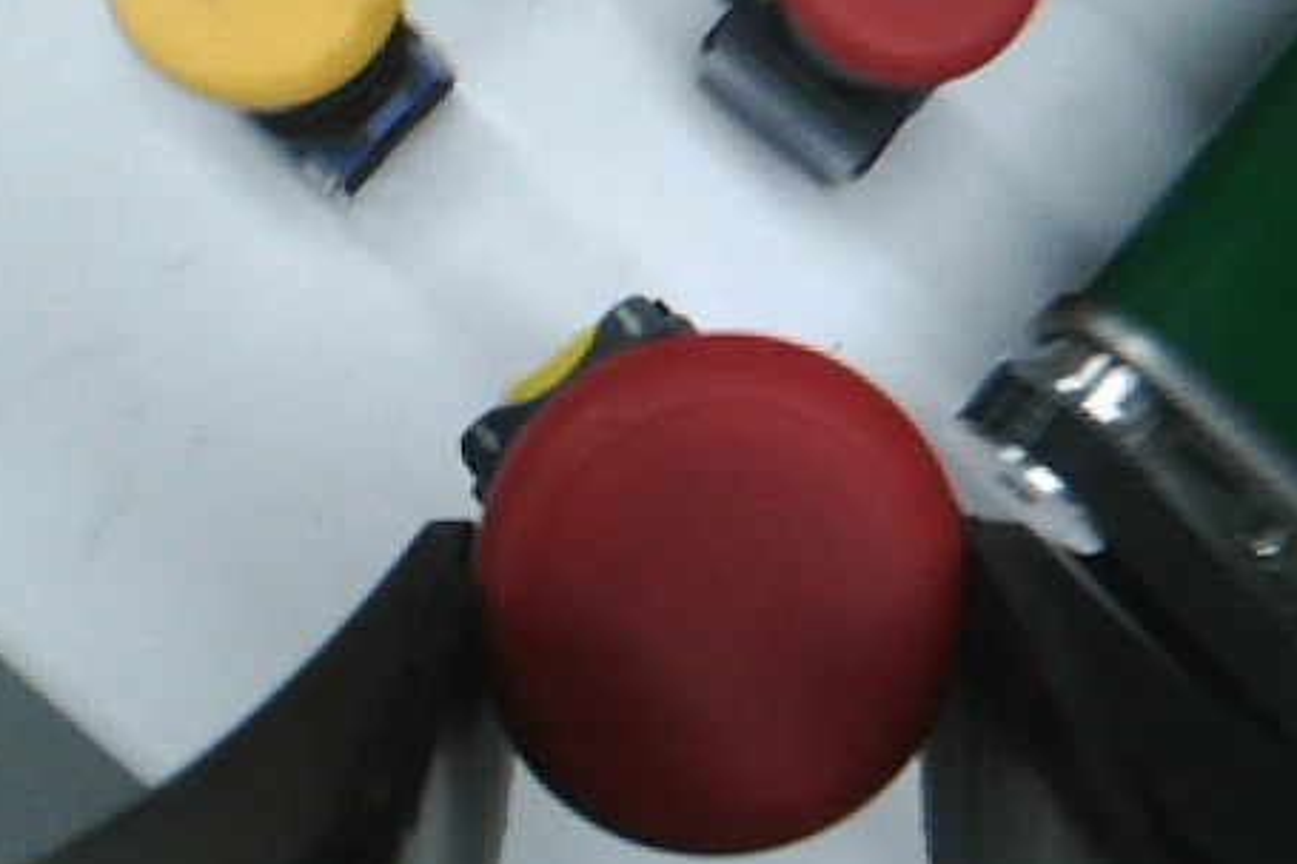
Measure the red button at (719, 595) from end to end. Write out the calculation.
True size: about 3.7 cm
Opposite edges: (719, 337), (719, 851)
Size in the image = 851 - 337 = 514 px
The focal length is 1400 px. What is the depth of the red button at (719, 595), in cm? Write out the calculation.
Distance = focal length * true size / size in the image = 1400 * 3.7 / 514 = 10.1 cm
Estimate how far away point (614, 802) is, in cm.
10.2
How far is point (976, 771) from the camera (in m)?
0.105
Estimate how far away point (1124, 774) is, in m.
0.075
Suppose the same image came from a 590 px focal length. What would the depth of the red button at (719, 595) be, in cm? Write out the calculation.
Distance = focal length * true size / size in the image = 590 * 3.7 / 514 = 4.2 cm
